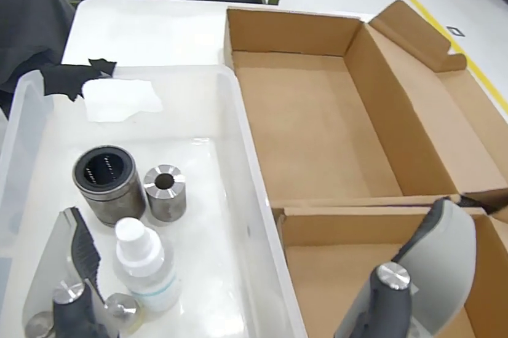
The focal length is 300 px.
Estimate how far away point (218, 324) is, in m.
0.271
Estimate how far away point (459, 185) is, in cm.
29.8
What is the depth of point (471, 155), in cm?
37.2
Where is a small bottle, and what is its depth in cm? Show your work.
Pixel: (146, 267)
Edges: (120, 271), (172, 257)
Apparent span = sqrt((172 - 120)^2 + (271 - 257)^2) = 54 px
Real span ≈ 3.7 cm
Depth = focal length * real span / apparent span = 300 * 3.7 / 54 = 20.6 cm
